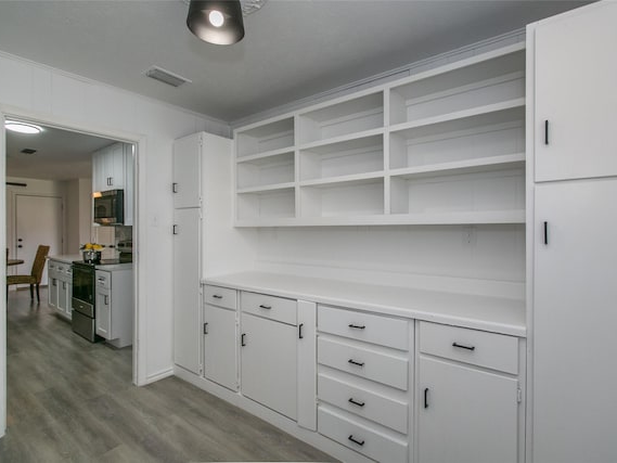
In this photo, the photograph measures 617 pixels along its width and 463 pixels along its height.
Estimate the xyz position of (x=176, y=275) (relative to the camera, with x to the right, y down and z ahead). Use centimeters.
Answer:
(-122, 41, 299)

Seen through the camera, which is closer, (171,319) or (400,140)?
(400,140)

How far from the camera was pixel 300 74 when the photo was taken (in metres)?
2.42

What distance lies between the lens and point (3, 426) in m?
2.14

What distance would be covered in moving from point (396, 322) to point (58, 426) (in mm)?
2431

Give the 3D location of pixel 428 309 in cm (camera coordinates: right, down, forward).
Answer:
(62, 41, 166)

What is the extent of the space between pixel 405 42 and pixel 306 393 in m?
2.29

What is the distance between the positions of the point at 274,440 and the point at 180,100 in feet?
9.21

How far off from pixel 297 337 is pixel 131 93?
242cm

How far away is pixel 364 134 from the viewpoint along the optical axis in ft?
7.09

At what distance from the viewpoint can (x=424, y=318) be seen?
1.60 metres

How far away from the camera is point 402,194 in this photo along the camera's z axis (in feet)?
7.17

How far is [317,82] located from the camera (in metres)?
2.56

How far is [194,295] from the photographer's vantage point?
2.81 meters

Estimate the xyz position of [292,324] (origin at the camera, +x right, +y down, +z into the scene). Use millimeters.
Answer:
(-106, 618, 2139)

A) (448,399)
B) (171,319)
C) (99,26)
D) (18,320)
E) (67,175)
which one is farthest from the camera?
(67,175)

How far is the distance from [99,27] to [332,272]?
7.28 feet

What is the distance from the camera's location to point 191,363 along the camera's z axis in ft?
9.35

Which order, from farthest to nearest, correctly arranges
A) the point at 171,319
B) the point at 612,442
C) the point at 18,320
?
the point at 18,320, the point at 171,319, the point at 612,442

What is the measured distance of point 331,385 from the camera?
1959 mm

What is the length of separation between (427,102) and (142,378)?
3175 millimetres

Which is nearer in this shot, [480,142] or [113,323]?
[480,142]

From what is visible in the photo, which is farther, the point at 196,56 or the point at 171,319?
the point at 171,319
